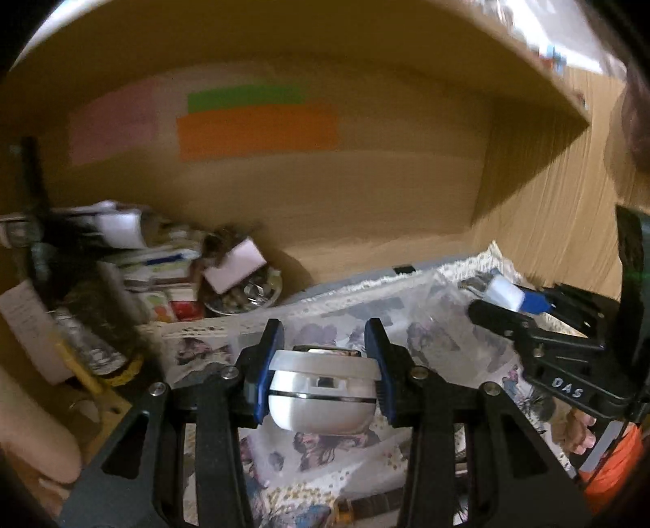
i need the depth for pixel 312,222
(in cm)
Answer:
36.4
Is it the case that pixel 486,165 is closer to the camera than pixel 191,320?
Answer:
No.
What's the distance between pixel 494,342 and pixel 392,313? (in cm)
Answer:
16.3
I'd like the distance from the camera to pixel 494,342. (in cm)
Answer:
28.4
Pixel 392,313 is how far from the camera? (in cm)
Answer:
33.8
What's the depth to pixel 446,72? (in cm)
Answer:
22.4
